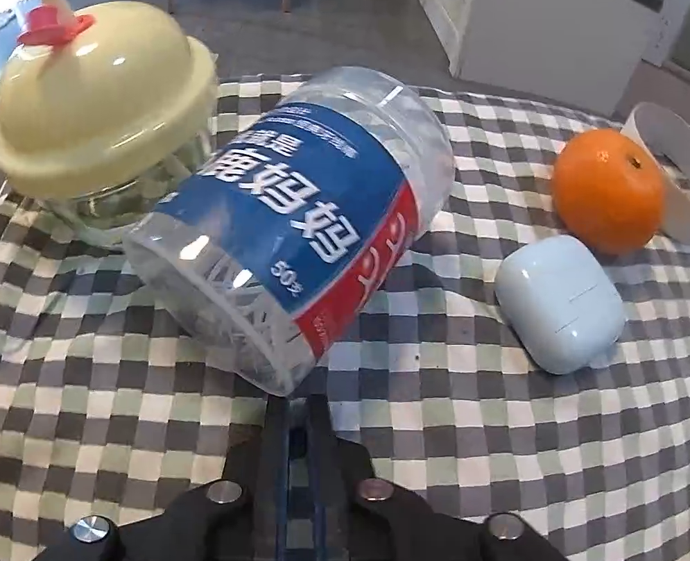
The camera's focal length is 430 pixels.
Operator: Need depth of the surface at (471,399) from the camera.
Robot: 13.1cm.
Operator: I need to know: is the surface at (7,378) over 20cm from the camera?
Robot: No
Operator: The surface at (27,402) is how far from the surface at (359,344)?
Robot: Around 11.5cm.
Operator: Can you tell how far the surface at (242,407) is from the camera?
Robot: Its depth is about 12.2cm.
Operator: Could you estimate how far the surface at (584,411) is from the camera?
Robot: It's 13.1cm away.
Operator: hey which is further back, the surface at (359,344) or the surface at (111,141)
Robot: The farther one is the surface at (359,344).
